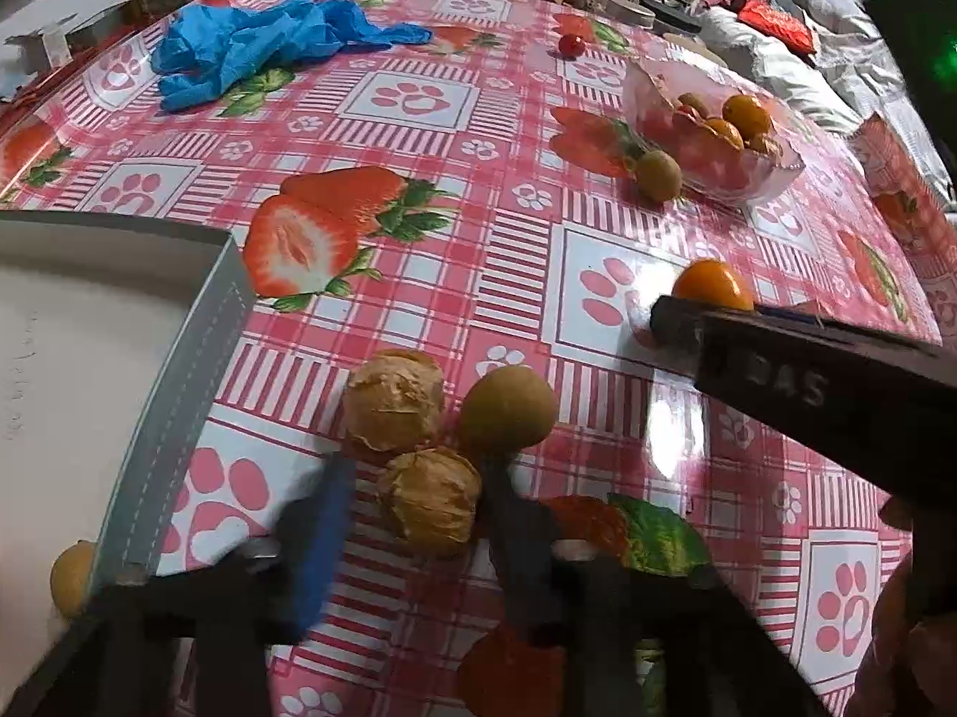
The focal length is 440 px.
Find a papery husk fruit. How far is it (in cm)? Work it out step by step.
Location: (431, 503)
Endpoints: (379, 489), (476, 509)
Span in the image = √((476 − 379)² + (509 − 489)²) = 99 px
Real span ≈ 2.4 cm
Depth = focal length × real span ÷ span in the image = 440 × 2.4 ÷ 99 = 10.7 cm
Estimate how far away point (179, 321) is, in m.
0.14
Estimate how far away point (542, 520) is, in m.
0.09
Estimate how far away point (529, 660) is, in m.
0.10
